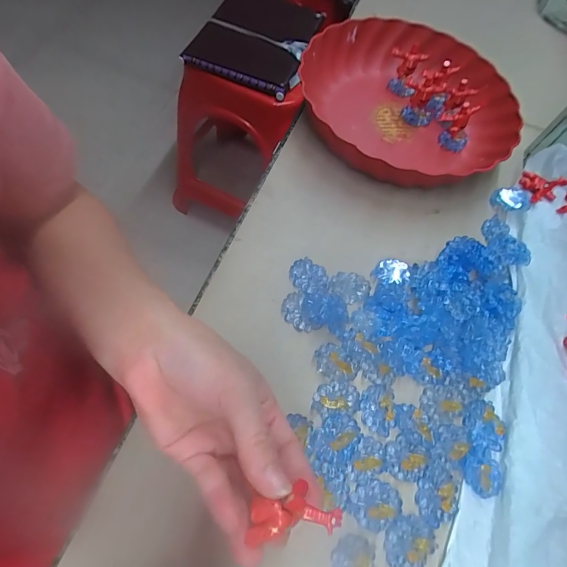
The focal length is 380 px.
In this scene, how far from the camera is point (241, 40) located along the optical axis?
848 mm

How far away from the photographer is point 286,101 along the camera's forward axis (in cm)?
80.9

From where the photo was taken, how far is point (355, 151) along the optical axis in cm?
36.3

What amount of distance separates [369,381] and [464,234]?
0.624 feet

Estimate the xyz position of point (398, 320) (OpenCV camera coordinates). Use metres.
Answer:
(0.098, 0.032, 0.322)

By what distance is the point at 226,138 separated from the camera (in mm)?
1368

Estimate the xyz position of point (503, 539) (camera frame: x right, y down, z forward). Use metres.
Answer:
(0.155, 0.180, 0.265)

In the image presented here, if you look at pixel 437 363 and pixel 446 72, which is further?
pixel 446 72

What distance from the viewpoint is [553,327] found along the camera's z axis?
0.340m

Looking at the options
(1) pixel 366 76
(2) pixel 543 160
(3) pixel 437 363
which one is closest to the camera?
(3) pixel 437 363

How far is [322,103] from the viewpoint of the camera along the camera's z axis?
1.455 ft

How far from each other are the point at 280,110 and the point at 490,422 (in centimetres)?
70.7

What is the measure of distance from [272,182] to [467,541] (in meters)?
0.348

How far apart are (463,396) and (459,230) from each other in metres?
0.171

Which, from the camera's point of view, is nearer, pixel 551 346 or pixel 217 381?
pixel 217 381

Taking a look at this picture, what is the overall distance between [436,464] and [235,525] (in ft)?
0.582

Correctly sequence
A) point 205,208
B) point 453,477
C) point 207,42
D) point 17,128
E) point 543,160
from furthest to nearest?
point 205,208 > point 207,42 > point 543,160 > point 453,477 > point 17,128

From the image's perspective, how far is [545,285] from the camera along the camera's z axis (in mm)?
357

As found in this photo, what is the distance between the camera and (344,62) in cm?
46.1

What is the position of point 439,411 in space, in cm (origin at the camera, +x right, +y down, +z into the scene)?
(12.7, 10.4, 30.6)

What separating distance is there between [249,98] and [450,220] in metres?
0.576

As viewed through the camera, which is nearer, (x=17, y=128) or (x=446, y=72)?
(x=17, y=128)

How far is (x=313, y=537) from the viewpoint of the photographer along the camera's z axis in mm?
259
